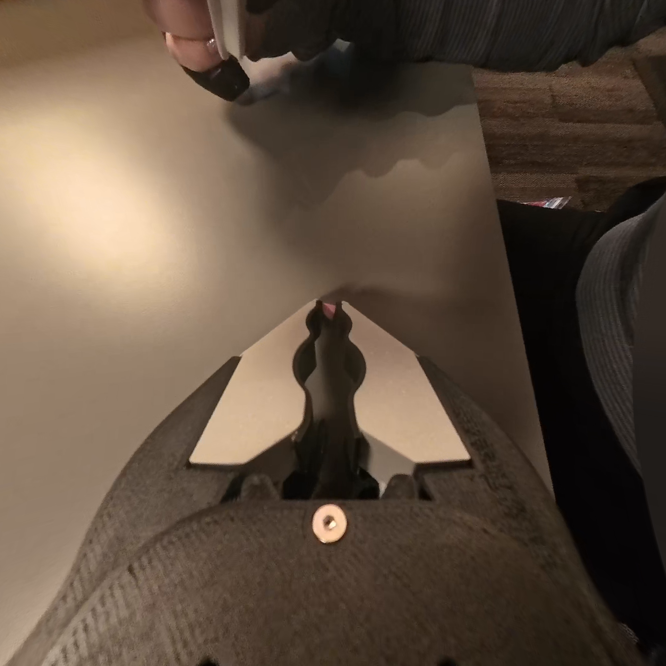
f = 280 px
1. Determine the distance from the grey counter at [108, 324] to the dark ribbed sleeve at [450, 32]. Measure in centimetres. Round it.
29
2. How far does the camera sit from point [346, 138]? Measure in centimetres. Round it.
19
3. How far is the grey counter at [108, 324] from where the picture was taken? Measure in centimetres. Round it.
15
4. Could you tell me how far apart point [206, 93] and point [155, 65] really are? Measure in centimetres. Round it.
5
